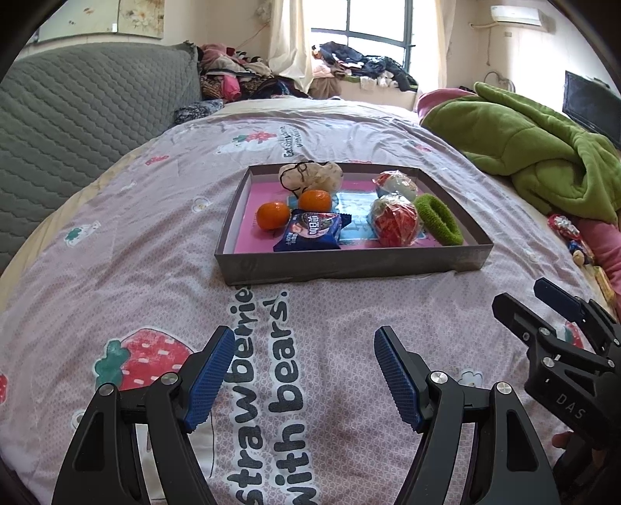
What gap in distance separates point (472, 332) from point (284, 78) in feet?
7.883

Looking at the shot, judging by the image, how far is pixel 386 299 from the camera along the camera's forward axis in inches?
7.90

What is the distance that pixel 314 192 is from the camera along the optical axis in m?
0.270

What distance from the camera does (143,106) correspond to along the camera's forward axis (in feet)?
2.284

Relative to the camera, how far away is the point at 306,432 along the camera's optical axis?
0.127 m

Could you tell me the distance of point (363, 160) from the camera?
466mm

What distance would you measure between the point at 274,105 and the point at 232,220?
3.957 ft

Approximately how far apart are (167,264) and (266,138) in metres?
0.449

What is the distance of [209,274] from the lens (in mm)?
224

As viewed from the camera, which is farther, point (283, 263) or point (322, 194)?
point (322, 194)

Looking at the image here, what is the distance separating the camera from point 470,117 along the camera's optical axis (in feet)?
1.744

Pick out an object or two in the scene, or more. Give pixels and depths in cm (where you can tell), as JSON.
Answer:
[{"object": "green fuzzy ring", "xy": [439, 219]}, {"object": "shallow grey box", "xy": [349, 262], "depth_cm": 21.1}, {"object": "grey quilted headboard", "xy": [77, 109]}, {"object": "bedspread", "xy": [154, 272], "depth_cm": 22.4}, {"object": "beige pouch", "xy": [311, 175], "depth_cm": 27.1}, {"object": "blue snack packet", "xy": [307, 230], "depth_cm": 23.4}]

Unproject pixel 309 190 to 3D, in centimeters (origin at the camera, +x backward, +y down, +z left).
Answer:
(-27.2, -8.9, -0.3)

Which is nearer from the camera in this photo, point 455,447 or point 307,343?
point 455,447

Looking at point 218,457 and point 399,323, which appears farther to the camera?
point 399,323

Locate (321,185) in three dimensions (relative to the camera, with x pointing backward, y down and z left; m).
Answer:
(-0.293, -0.103, -0.019)

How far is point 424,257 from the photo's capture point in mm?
215
